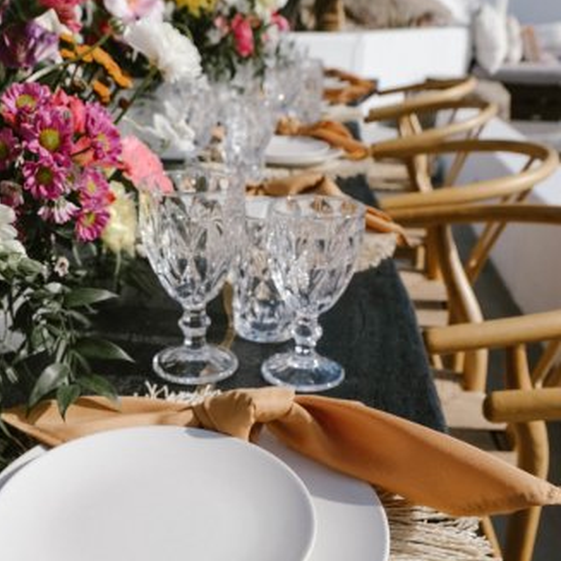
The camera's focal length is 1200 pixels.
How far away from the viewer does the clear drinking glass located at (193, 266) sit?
The clear drinking glass located at (193, 266) sits about 0.949 m away.
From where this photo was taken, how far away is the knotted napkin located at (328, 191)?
Maybe 1.333 m.
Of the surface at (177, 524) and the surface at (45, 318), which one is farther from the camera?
The more distant is the surface at (45, 318).
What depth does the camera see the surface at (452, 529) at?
I'd estimate 0.738 m.
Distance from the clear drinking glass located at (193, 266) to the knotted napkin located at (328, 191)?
It's about 0.434 m.
